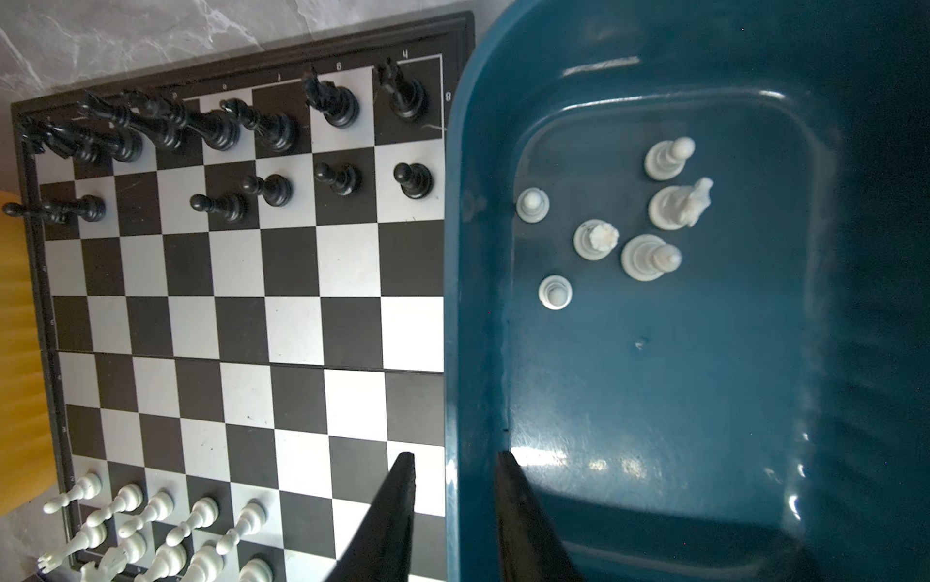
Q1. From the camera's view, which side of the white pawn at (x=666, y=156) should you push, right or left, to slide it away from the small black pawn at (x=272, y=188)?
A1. left

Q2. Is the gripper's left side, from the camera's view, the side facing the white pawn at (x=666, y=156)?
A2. no

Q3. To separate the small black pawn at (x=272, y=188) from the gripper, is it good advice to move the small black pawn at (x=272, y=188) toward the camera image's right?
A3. no

